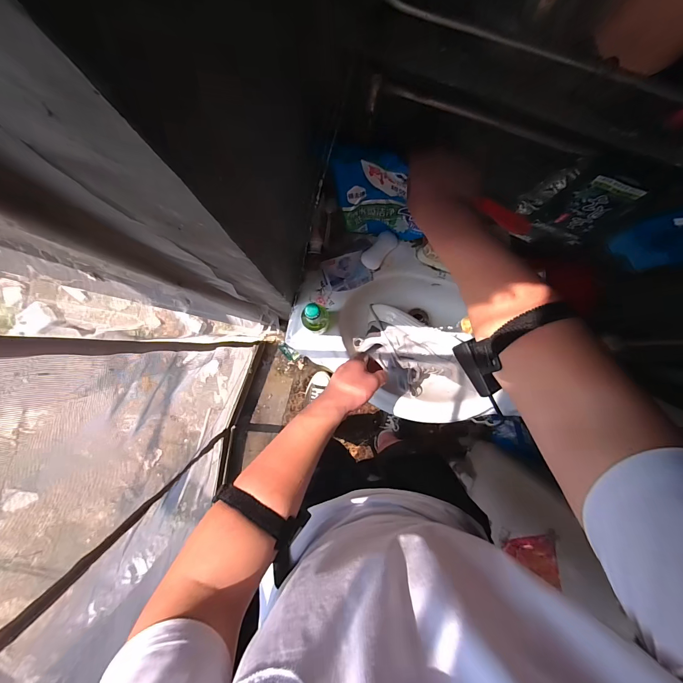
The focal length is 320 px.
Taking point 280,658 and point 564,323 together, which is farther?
point 564,323

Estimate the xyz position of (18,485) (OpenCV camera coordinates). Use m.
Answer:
(-1.516, 0.676, 1.491)

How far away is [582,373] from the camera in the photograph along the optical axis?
0.855 ft

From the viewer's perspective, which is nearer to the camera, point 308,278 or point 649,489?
point 649,489

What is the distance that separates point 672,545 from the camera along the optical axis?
0.181 meters

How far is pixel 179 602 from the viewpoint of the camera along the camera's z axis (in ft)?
0.908

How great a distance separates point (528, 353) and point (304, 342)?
45.0cm

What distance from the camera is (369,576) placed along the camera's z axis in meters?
0.279

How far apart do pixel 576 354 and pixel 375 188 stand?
43.6 cm

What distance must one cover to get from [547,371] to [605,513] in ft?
0.365

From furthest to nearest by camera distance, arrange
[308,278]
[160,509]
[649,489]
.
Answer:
1. [160,509]
2. [308,278]
3. [649,489]

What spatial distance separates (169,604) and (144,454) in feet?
4.603

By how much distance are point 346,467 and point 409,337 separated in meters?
0.290

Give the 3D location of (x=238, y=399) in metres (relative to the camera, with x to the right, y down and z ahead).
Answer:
(-0.401, 0.224, 1.236)

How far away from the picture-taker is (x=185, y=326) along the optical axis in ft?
4.666

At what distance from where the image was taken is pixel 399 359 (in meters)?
0.653

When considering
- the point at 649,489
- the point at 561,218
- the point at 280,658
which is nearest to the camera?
the point at 649,489

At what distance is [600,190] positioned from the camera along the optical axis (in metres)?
0.320

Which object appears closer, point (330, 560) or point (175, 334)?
point (330, 560)

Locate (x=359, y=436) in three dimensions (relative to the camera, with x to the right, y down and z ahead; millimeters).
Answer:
(76, 413, 1376)

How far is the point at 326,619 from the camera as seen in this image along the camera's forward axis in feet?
0.814

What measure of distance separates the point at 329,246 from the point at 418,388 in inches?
14.70

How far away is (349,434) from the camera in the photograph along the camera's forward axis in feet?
4.506
